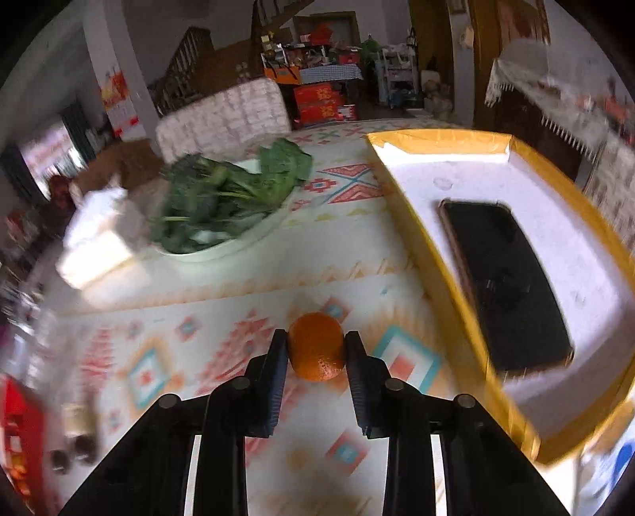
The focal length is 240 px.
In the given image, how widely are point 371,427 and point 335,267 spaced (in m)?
0.130

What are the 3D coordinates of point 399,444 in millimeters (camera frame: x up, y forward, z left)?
(-46, 51, -23)

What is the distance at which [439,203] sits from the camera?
0.207 meters

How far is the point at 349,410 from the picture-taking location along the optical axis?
11.7 centimetres

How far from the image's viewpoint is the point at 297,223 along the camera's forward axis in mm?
225

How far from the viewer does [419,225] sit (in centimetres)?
13.4

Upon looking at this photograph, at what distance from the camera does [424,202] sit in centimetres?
21.1

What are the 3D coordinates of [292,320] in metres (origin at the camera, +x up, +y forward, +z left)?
(-0.031, 0.161, 0.014)

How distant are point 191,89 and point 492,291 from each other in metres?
3.965

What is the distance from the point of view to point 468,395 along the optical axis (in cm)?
6.6

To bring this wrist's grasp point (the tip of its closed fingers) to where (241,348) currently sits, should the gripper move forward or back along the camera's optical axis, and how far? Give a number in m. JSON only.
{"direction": "forward", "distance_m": 0.024}

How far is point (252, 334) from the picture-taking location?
0.159 metres

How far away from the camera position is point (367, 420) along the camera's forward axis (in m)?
0.066

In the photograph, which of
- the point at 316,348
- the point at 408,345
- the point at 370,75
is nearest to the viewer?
the point at 316,348

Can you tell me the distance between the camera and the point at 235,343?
0.157 m

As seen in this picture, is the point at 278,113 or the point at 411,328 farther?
the point at 278,113

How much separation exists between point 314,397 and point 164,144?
0.800 m

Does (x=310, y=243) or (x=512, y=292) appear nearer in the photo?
(x=512, y=292)

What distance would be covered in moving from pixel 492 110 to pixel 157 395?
253.0 centimetres

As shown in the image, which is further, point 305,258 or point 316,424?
point 305,258

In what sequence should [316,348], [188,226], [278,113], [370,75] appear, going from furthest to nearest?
[370,75] > [278,113] > [188,226] > [316,348]

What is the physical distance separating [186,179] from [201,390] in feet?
0.642

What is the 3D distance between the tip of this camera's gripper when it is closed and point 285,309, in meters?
0.045

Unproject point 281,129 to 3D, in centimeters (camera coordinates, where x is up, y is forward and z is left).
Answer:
(42.4, 62.3, 9.6)

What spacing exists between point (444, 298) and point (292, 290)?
105 millimetres

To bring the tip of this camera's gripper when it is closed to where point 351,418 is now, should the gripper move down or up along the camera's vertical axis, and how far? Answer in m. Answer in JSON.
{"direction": "down", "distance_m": 0.041}

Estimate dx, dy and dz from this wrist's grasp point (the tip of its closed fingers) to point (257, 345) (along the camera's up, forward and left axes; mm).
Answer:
(-11, 24, 38)
